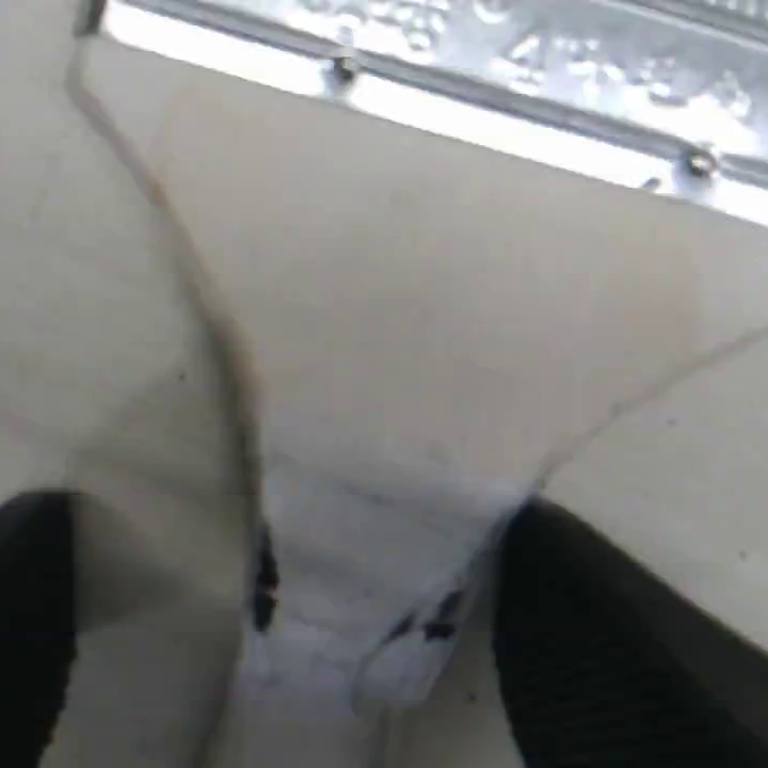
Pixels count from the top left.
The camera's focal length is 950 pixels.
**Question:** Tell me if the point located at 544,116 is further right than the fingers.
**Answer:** Yes

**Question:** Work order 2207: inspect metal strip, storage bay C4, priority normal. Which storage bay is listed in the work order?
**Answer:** Bay C4.

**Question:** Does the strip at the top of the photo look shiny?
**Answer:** Yes, it is silvery and reflects bright light.

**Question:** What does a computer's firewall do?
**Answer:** It monitors network traffic and blocks connections that its rules do not allow.

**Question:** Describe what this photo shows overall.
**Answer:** A blurry close-up shows a pale surface with a shiny metallic strip across the top and dark gripper fingers at the lower left and right. Between the fingers is a whitish patch with small black marks, and thin curved lines run up from it on both sides.

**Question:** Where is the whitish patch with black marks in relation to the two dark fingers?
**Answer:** The whitish patch lies between the two dark fingers.

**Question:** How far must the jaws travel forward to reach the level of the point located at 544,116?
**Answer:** ~1.1 cm

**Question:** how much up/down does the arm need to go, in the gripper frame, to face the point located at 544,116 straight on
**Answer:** Up by 5.5 cm

